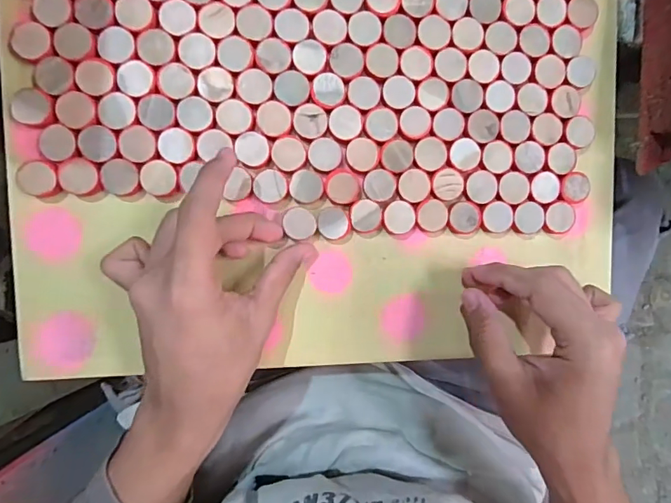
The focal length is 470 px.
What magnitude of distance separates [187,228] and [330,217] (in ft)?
0.318

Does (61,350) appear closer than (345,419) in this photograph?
Yes

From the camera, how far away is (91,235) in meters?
0.311

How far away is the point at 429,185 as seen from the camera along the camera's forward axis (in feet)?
1.009

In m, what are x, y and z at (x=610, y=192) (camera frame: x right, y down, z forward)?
(0.199, -0.043, 0.322)

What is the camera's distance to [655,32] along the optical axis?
0.294 metres

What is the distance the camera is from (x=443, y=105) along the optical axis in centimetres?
30.5

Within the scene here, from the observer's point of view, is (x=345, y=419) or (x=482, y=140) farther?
(x=345, y=419)

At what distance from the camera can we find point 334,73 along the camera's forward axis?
30.0 cm

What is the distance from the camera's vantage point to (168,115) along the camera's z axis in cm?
29.9

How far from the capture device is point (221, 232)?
278mm

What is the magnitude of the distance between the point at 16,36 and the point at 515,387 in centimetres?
35.6

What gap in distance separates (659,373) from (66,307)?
1.162 m

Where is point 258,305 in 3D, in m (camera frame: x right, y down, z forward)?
(-0.044, 0.032, 0.278)

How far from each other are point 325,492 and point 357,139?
0.223 meters

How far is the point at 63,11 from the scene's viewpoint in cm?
29.4

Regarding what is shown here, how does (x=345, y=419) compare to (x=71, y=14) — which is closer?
(x=71, y=14)

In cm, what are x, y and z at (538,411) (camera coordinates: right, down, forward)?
(11.3, 8.9, 25.1)

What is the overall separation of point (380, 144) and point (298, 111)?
0.056 m

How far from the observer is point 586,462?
25.2cm

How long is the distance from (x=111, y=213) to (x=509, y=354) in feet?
0.856
